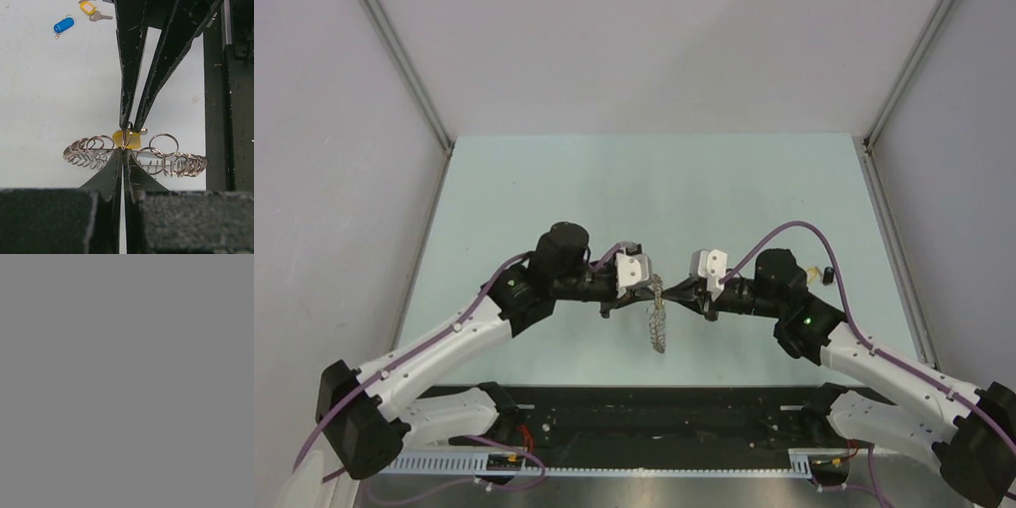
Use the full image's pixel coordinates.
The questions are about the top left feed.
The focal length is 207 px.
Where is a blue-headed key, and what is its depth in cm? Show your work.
Pixel: (63, 25)
Edge pixels: (56, 32), (71, 18)
Apparent span = sqrt((71 - 56)^2 + (32 - 18)^2) = 21 px
Real span: about 4.8 cm
Distance from the camera = focal length * real span / apparent span = 207 * 4.8 / 21 = 47.3 cm
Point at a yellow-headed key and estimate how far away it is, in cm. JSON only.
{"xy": [128, 141], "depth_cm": 17.2}
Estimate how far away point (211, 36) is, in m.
0.408
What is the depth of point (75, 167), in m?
0.370
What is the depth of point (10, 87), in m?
0.441
